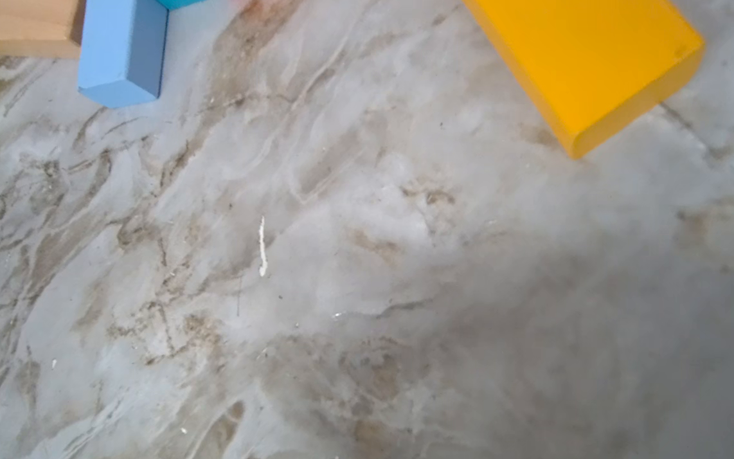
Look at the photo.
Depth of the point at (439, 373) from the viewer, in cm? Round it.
11 cm
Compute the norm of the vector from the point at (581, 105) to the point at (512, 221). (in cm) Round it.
3 cm
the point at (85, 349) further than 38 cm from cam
no
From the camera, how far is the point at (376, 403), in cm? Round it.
12 cm
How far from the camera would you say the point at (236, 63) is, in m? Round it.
0.17 m
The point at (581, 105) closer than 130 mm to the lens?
yes
